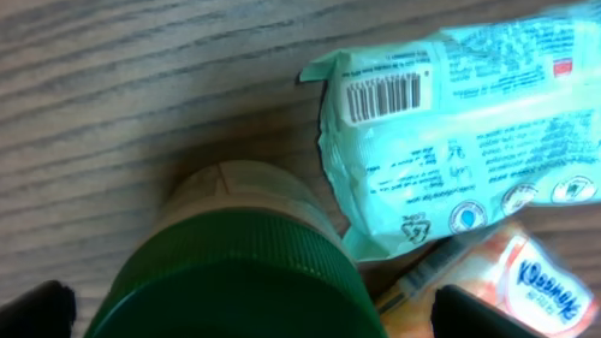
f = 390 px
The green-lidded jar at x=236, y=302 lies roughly 0.029 meters from the fingertips.
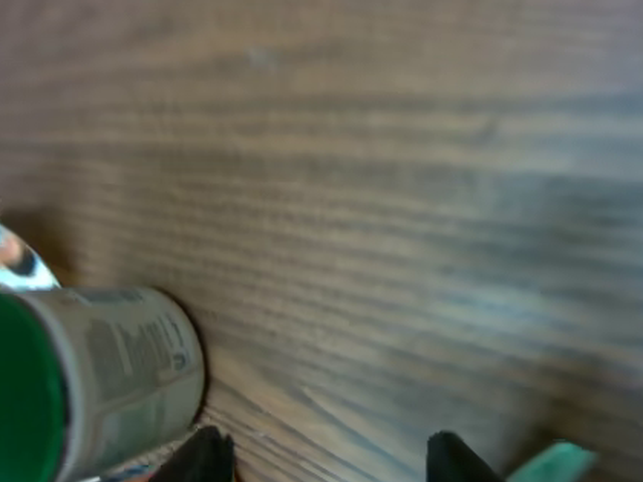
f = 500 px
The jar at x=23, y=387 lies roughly 0.087 meters from the fingertips.
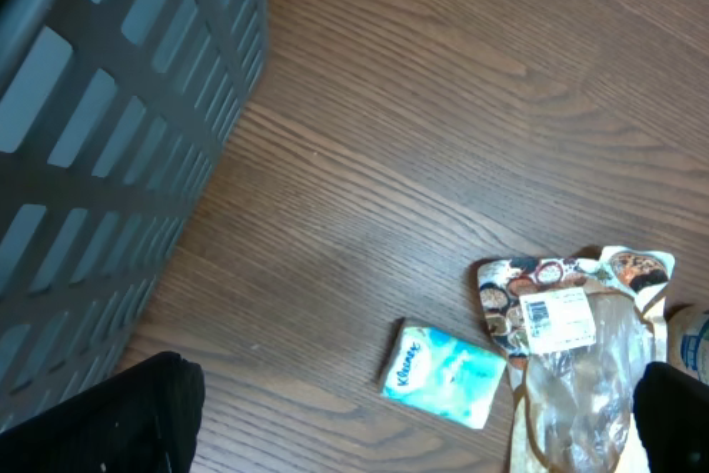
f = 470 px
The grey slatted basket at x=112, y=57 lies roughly 0.119 meters from the fingertips.
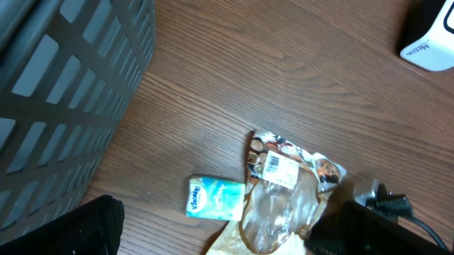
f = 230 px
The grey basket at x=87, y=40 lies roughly 0.120 meters from the fingertips.
